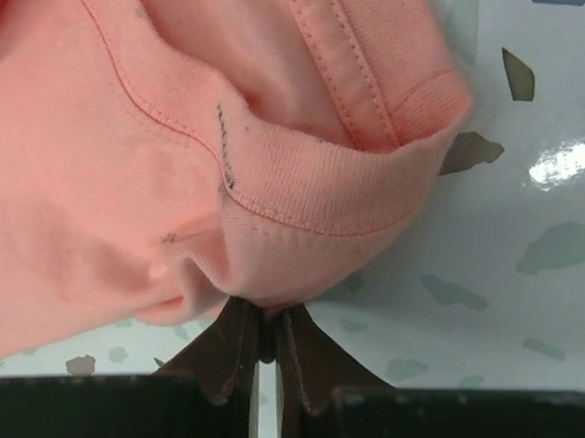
The z-distance from the camera to the point at (518, 81) is eleven centimetres.
Straight-line distance, the point at (518, 81) to the point at (413, 169): three centimetres.
The point at (521, 91) sits eleven centimetres from the camera.
The z-distance from the camera to the point at (413, 169) is eleven centimetres.
The point at (45, 125) lies at roughly fifteen centimetres from the camera.
